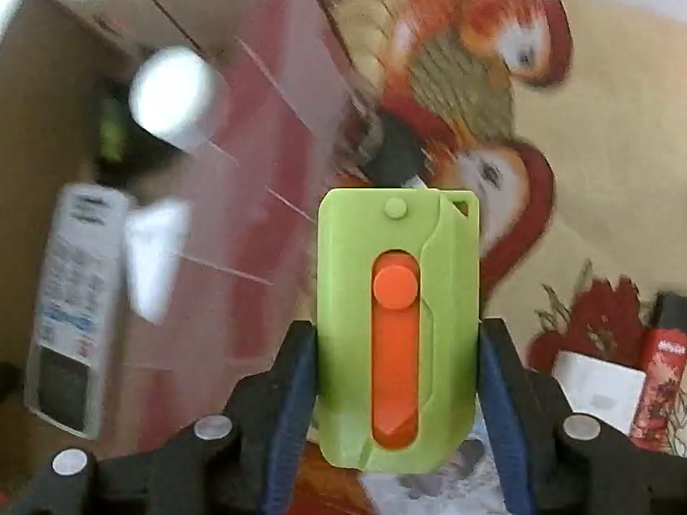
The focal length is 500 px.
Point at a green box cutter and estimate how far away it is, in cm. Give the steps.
Pixel: (400, 333)
Opposite edges: (317, 330), (477, 330)
Size in the image = 477 - 317 = 160 px
Physical size ~ 3.7 cm
Depth = focal length * physical size / size in the image = 500 * 3.7 / 160 = 11.6 cm
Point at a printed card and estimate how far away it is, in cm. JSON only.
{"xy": [438, 512], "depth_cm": 23.8}
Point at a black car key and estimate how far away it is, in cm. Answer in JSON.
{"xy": [396, 155], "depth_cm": 29.8}
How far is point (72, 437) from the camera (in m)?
0.280
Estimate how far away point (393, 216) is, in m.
0.112
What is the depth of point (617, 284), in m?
0.252
